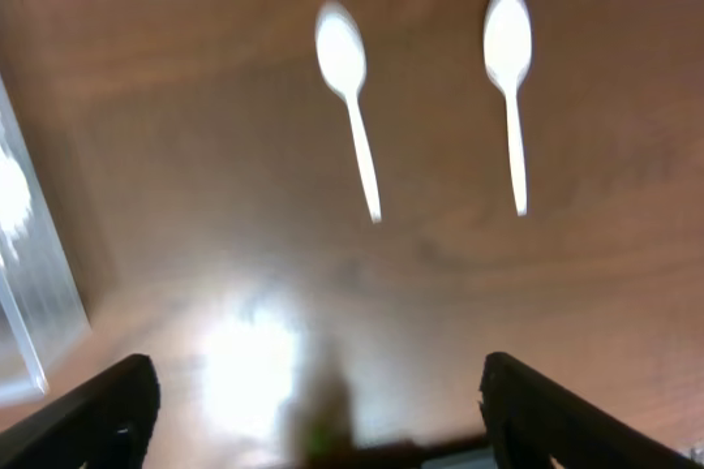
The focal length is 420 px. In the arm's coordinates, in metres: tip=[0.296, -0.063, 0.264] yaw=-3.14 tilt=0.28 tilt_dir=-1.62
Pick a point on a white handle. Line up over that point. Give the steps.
White handle: at (360, 137)
Spot straight below the gripper: (308, 225)
Error right in the picture ≈ 0.042 m
Error up in the picture ≈ 0.075 m
Picture right, in the arm's axes = (cos(yaw), sin(yaw)) = (cos(-3.14), sin(-3.14)) = (-1.000, -0.002)
Picture up, in the arm's axes = (-sin(yaw), cos(yaw)) = (0.002, -1.000)
Move = error right * picture right + error up * picture up = 0.042 * (-1.000, -0.002) + 0.075 * (0.002, -1.000) = (-0.042, -0.075) m
Goal = tip + move = (0.296, -0.063) + (-0.042, -0.075) = (0.254, -0.138) m
Distance to move = sqrt((-0.042)^2 + (-0.075)^2) = 0.086 m
Lined up already (within 0.02 m)? 0.086 >= 0.02, so no
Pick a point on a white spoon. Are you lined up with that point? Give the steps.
White spoon: at (339, 50)
Spot straight below the gripper: (308, 225)
Error right in the picture ≈ 0.023 m
Error up in the picture ≈ 0.145 m
Picture right, in the arm's axes = (cos(yaw), sin(yaw)) = (cos(-3.14), sin(-3.14)) = (-1.000, -0.002)
Picture up, in the arm's axes = (-sin(yaw), cos(yaw)) = (0.002, -1.000)
Move = error right * picture right + error up * picture up = 0.023 * (-1.000, -0.002) + 0.145 * (0.002, -1.000) = (-0.023, -0.145) m
Goal = tip + move = (0.296, -0.063) + (-0.023, -0.145) = (0.273, -0.208) m
Distance to move = sqrt((-0.023)^2 + (-0.145)^2) = 0.147 m
Lined up (within 0.02 m)? 0.147 >= 0.02, so no
